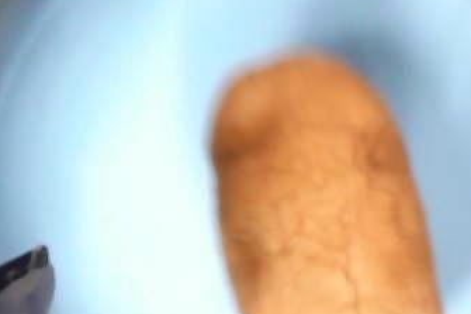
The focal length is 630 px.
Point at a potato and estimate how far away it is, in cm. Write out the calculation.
Pixel: (325, 223)
Edge pixels: (227, 263), (423, 209)
Apparent size = √((423 − 227)² + (263 − 209)²) = 203 px
Actual size ≈ 5.1 cm
Depth = focal length × actual size / apparent size = 630 × 5.1 / 203 = 15.8 cm
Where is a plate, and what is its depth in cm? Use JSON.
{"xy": [100, 128], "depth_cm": 21.0}
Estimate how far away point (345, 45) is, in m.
0.204
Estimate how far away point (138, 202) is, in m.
0.212
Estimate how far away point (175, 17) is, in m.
0.204
